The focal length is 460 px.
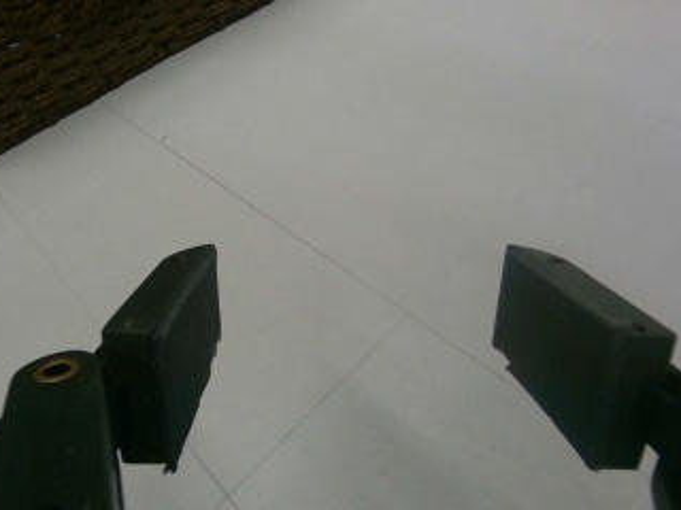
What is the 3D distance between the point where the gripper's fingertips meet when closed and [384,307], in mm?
78

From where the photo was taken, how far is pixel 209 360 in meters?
0.094

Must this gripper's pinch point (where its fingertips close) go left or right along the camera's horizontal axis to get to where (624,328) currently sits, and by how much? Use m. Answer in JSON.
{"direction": "right", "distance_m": 0.039}

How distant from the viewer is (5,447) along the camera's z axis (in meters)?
0.051

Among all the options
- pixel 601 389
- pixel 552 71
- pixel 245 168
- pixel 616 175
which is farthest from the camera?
pixel 552 71

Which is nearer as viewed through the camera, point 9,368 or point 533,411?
point 533,411

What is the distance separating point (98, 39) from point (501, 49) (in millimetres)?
269

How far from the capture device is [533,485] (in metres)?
0.141

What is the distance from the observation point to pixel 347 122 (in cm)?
27.0

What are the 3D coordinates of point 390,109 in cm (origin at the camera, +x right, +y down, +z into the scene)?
(2.9, -8.5, 27.2)

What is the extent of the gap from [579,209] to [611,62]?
4.87 inches

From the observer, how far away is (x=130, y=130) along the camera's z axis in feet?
0.965

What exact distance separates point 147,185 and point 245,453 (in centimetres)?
16.6

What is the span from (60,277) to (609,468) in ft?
0.764

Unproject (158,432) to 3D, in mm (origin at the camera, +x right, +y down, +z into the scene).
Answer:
(-28, 28, 71)

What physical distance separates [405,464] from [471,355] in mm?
46

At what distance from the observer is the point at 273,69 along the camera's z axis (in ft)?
1.048

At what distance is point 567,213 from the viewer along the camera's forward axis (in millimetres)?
207

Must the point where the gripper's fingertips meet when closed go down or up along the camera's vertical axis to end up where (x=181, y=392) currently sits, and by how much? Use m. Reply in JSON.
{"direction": "down", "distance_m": 0.017}

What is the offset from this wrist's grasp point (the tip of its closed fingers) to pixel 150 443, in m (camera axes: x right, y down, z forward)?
(-0.033, 0.023, -0.042)

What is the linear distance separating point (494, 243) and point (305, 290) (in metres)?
0.083

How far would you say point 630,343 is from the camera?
69 mm

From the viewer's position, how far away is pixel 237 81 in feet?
1.032

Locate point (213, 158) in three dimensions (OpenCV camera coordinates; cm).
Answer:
(-7.4, -5.6, 26.5)

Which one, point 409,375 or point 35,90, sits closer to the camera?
point 409,375

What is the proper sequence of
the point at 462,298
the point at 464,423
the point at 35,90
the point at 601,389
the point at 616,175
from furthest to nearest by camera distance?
the point at 35,90 > the point at 616,175 > the point at 462,298 > the point at 464,423 > the point at 601,389

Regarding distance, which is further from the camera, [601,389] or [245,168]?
[245,168]
